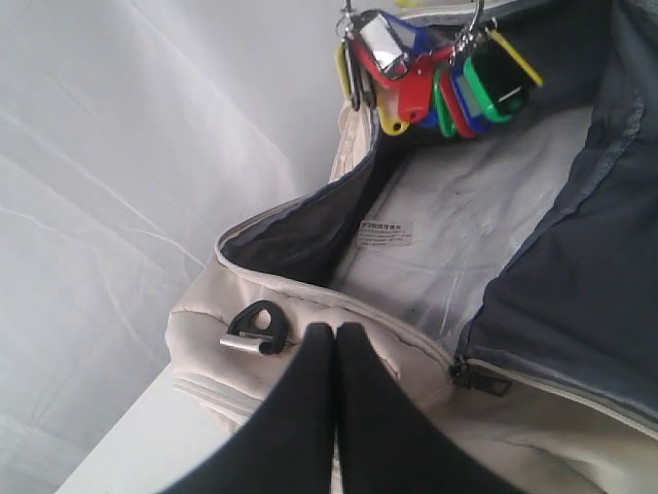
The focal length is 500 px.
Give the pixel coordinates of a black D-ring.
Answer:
[258,327]

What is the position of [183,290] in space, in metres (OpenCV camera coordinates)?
(-0.227, 0.104, 0.794)

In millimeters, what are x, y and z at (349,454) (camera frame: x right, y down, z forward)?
(3, 31, 70)

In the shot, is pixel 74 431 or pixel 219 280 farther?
pixel 74 431

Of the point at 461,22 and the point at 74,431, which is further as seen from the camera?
the point at 74,431

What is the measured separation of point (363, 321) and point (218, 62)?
1.965ft

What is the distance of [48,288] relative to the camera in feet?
2.28

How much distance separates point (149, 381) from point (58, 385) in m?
0.13

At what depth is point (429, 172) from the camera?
49.4 cm

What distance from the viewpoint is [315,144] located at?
866mm

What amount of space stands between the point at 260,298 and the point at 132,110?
50.2cm

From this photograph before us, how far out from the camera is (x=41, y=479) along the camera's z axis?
0.74 metres

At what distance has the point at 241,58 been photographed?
2.516 ft

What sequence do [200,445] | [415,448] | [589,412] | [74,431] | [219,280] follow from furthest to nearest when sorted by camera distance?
[74,431] → [200,445] → [219,280] → [589,412] → [415,448]

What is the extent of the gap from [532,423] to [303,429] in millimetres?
199

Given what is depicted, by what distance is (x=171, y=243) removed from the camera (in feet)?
2.52

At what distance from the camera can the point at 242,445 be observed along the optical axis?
70 mm

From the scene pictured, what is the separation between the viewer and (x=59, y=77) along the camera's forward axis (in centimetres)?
65.1
